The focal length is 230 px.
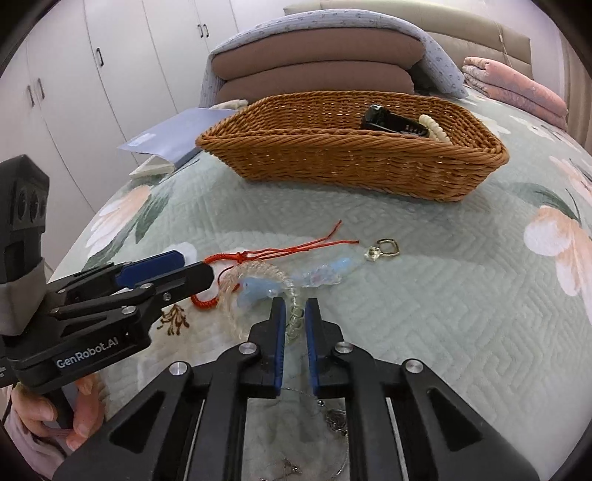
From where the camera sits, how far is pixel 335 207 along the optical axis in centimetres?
18.2

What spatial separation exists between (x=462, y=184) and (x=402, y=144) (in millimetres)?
65

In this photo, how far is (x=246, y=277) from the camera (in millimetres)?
142

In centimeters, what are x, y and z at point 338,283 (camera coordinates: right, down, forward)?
(2.7, 2.3, 13.6)

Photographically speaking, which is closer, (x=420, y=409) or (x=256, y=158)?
(x=420, y=409)

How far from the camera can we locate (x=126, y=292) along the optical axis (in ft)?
0.30

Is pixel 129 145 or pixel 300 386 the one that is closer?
pixel 300 386

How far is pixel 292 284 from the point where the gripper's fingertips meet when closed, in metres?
0.01

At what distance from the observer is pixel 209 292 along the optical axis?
14.9cm

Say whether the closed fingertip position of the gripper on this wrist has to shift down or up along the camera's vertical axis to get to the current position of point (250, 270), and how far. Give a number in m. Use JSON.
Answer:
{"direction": "up", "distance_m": 0.021}

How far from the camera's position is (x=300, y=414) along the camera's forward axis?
88 millimetres

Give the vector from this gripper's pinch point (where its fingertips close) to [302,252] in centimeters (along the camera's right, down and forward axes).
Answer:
(0.4, -3.3, 2.9)

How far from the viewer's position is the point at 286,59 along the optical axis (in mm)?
476

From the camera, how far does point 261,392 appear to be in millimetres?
64

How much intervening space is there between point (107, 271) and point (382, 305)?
192 millimetres

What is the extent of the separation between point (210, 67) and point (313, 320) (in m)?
0.80

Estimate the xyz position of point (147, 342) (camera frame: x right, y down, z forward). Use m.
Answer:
(-0.065, 0.042, 0.077)

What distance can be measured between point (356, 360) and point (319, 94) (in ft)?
1.06

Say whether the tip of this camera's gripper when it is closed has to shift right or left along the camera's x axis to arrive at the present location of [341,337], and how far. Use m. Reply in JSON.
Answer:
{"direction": "right", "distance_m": 0.018}

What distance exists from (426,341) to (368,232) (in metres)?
0.09

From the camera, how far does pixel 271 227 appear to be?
0.594 feet

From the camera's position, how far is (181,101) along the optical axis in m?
1.09

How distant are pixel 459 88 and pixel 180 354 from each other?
81.9cm

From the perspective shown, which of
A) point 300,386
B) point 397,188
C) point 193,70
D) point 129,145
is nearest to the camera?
point 300,386

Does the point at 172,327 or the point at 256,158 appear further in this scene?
the point at 256,158

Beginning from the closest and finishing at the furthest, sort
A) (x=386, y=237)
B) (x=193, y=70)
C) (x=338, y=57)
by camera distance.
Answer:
(x=386, y=237)
(x=338, y=57)
(x=193, y=70)

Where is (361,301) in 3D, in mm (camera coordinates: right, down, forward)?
(38, 32, 125)
